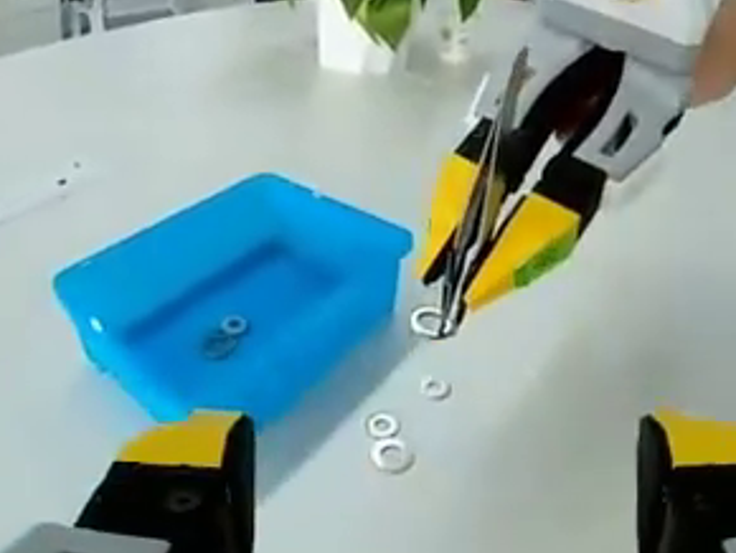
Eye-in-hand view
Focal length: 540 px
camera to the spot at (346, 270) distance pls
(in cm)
33.8
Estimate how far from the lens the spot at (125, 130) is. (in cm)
52.0
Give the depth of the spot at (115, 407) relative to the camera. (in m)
0.249
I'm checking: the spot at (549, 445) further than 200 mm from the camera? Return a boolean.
True
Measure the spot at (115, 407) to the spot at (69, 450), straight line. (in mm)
36
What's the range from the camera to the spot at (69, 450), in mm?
223
